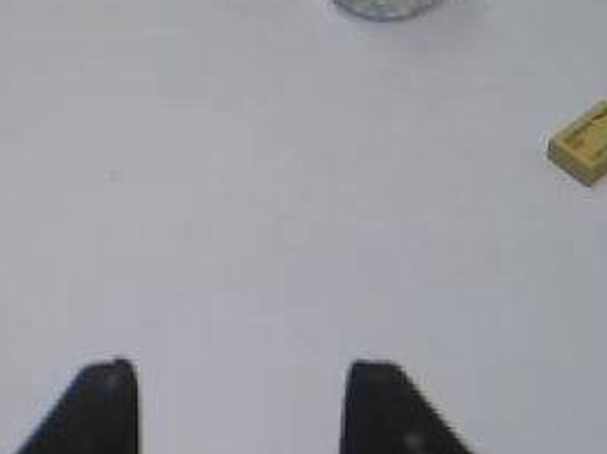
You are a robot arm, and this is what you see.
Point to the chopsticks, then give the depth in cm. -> I can't spot any chopsticks.
Work out how far the spot at <486, 143> is from the spot at <479, 227>. -> 4.3 cm
How far is the spot at <271, 188> from me, looking through this camera? -> 44.5 cm
